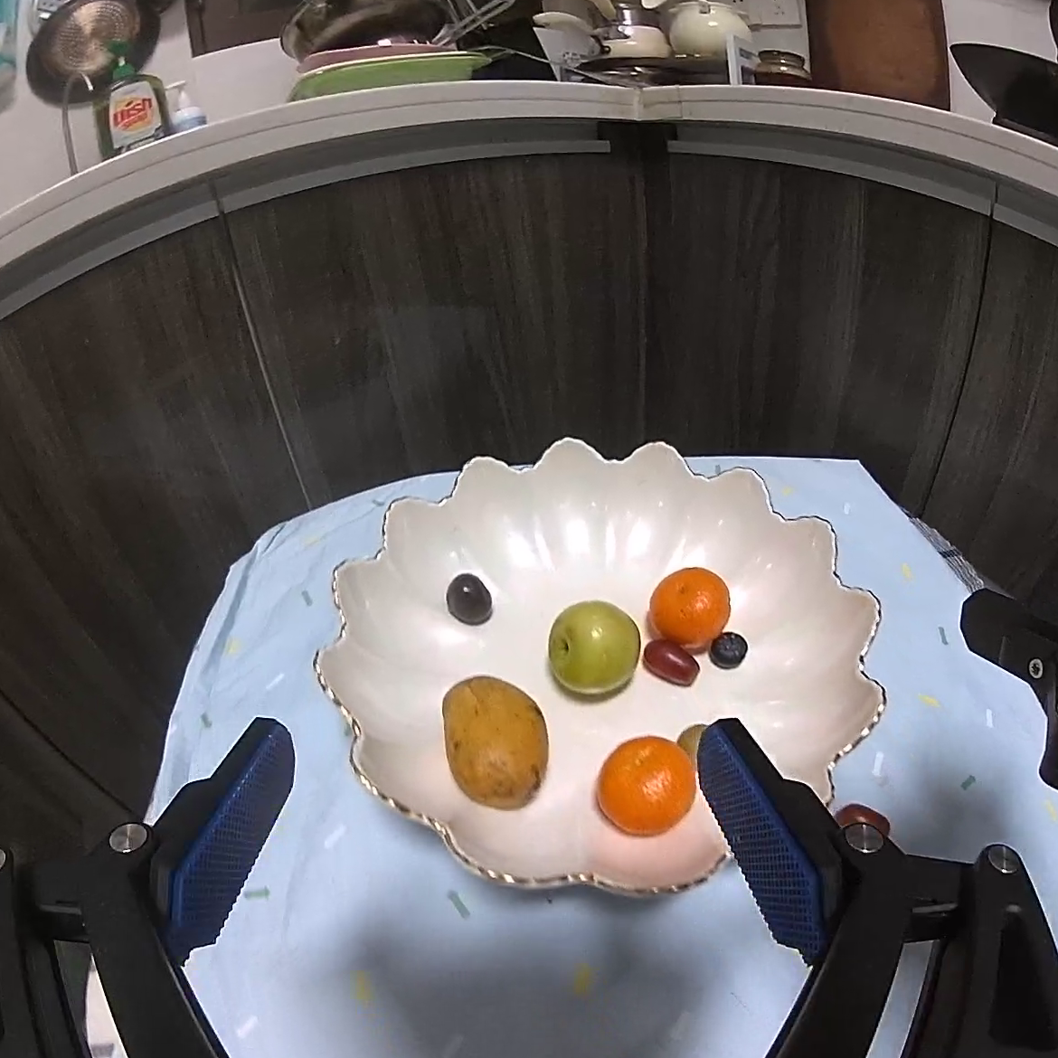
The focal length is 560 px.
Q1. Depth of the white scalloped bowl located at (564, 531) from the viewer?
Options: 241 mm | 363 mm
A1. 363 mm

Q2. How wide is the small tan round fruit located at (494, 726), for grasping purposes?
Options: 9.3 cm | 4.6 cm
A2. 4.6 cm

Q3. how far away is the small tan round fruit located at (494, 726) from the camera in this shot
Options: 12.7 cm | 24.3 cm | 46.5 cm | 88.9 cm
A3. 24.3 cm

